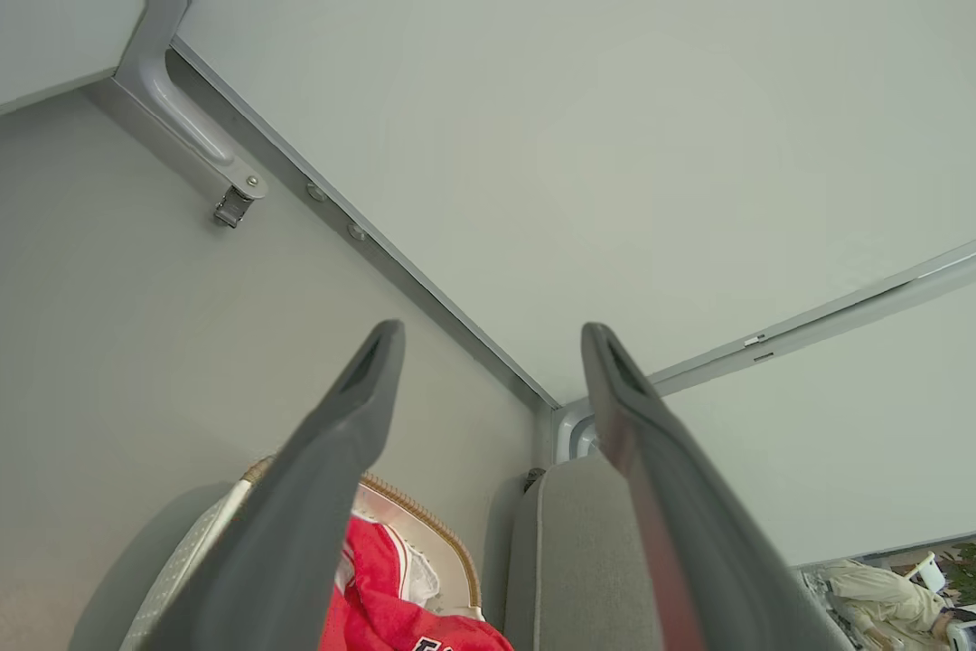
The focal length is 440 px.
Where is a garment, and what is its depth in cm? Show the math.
Position in the image: (890, 604)
Endpoints: (829, 582), (931, 624)
Size in the image = sqrt((931 - 829)^2 + (624 - 582)^2) = 110 px
Real size: about 53.3 cm
Distance from the camera = focal length * real size / size in the image = 440 * 53.3 / 110 = 213.2 cm
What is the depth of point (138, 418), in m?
0.464
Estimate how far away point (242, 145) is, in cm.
75.0
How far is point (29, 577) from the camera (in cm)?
34.9
